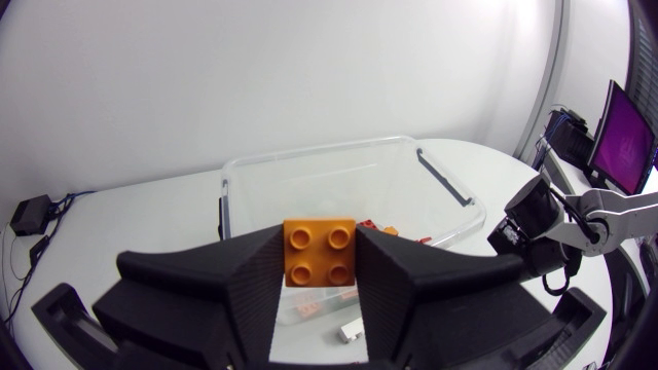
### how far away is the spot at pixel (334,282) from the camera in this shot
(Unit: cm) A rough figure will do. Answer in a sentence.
The spot at pixel (334,282) appears at a camera distance of 9cm.

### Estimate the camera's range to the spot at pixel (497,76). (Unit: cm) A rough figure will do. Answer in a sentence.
Looking through the camera, the spot at pixel (497,76) is about 69cm away.

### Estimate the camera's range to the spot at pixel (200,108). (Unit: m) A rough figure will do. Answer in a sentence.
In camera coordinates, the spot at pixel (200,108) has a depth of 0.45m.

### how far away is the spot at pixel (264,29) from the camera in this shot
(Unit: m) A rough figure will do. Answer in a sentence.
The spot at pixel (264,29) lies at roughly 0.40m from the camera.

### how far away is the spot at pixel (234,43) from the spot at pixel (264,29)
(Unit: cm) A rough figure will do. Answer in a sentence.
In the real scene, the spot at pixel (264,29) and the spot at pixel (234,43) are separated by 7cm, point to point.

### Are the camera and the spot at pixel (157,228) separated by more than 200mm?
yes

